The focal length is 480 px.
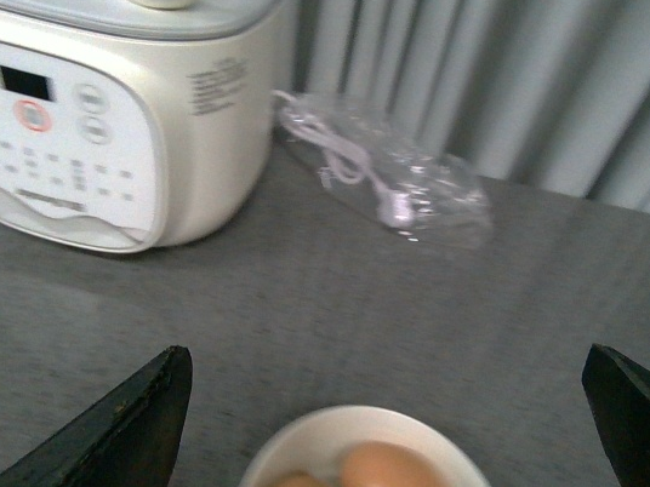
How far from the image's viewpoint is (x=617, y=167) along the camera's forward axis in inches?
22.29

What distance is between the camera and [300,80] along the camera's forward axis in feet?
1.787

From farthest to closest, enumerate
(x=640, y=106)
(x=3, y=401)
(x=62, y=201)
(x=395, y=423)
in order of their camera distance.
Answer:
(x=640, y=106) > (x=62, y=201) > (x=3, y=401) > (x=395, y=423)

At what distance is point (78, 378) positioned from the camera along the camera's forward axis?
282 mm

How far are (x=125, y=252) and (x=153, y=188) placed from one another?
2.34 inches

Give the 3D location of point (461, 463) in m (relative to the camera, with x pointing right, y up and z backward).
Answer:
(0.066, -0.106, -0.228)

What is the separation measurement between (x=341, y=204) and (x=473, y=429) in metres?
0.244

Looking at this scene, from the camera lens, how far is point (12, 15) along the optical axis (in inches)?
10.07

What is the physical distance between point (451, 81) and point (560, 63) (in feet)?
0.370

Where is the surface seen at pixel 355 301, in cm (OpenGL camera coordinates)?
(2.4, -4.4, -36.9)

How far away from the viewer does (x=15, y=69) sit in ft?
0.872

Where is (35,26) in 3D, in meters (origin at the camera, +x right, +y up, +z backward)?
(-0.150, 0.113, -0.255)

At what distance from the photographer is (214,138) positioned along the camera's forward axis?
31.4 centimetres

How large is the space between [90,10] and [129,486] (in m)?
0.260

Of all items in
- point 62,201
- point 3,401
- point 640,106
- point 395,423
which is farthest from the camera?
point 640,106

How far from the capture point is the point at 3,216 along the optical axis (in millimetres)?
333

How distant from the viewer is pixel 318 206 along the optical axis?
0.459 m

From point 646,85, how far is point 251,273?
1.460 feet

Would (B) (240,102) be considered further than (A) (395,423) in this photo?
Yes

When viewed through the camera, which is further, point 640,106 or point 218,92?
point 640,106

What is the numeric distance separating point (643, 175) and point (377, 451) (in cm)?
50.9

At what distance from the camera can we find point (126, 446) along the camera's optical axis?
0.078 meters

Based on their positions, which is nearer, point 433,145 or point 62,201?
point 62,201
